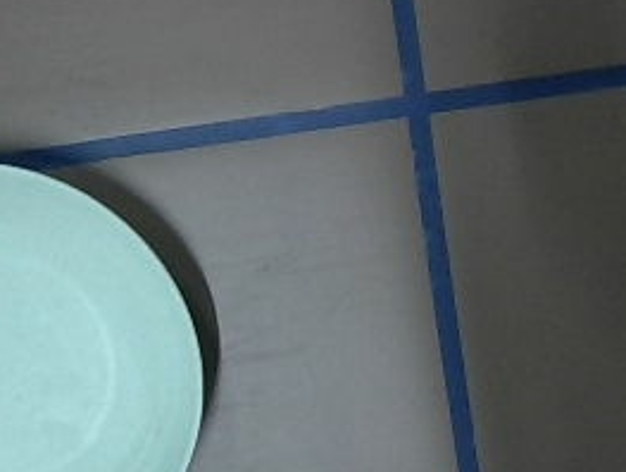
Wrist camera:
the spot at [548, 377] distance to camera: 0.516 meters
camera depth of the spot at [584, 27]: 0.489 meters
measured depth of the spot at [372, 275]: 0.512 meters
